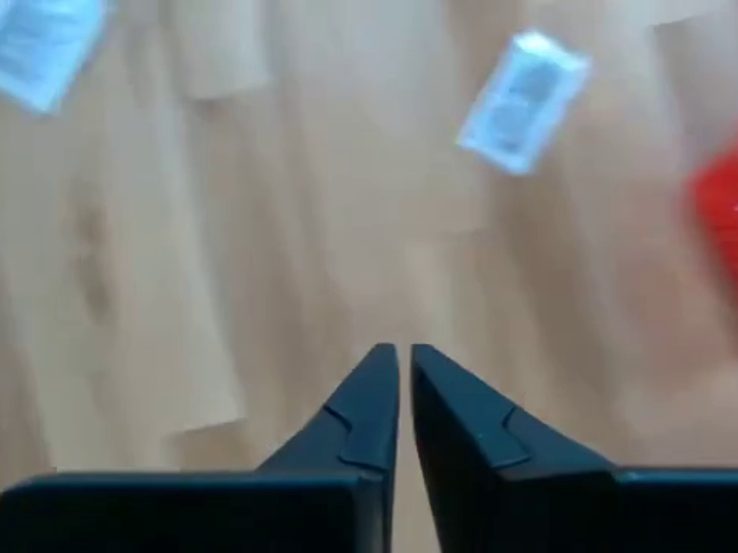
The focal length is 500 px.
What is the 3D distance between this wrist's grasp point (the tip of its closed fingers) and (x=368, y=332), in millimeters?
114

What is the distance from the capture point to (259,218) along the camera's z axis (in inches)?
8.88

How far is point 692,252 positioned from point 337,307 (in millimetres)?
162

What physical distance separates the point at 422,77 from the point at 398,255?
8.3 cm

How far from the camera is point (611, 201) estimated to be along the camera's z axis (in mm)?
227

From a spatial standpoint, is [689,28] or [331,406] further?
[689,28]

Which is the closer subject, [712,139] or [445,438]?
[445,438]

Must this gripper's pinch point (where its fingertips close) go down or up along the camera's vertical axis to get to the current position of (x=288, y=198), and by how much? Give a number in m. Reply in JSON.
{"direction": "up", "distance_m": 0.054}

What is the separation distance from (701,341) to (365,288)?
0.152m

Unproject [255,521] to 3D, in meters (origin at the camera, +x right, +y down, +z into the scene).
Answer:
(-0.008, 0.018, 0.035)

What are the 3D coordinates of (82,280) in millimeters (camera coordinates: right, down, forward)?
(-131, 2, 223)

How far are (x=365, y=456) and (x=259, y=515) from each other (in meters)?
0.027

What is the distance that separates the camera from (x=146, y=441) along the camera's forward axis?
0.219 metres

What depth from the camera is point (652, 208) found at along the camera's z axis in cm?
22.7

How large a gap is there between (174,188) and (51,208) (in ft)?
0.189

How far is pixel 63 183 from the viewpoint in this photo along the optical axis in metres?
0.225

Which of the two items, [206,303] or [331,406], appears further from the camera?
[206,303]

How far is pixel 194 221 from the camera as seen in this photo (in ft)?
0.739

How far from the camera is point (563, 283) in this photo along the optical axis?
0.225 metres

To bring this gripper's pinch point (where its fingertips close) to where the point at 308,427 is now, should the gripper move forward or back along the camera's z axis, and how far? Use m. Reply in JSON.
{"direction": "back", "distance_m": 0.041}

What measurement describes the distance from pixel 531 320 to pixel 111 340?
18.9 cm

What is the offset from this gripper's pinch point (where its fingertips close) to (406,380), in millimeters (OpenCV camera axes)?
(8, 25, 103)

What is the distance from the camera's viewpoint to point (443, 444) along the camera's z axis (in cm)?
7.8

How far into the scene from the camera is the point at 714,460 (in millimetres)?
221

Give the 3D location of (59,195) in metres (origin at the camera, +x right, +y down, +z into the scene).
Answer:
(-0.143, -0.037, 0.224)
